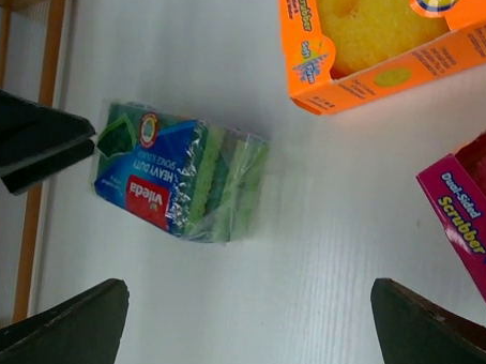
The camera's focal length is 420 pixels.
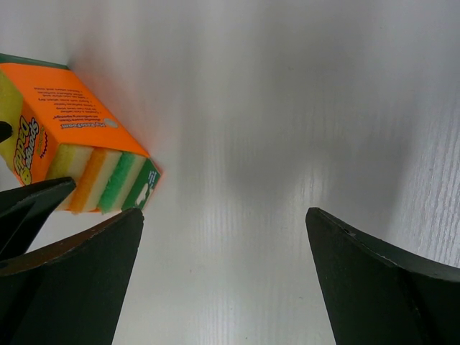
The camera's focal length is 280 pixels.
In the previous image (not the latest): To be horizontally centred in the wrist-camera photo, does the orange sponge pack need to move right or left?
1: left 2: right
1
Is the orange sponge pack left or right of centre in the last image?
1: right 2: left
2
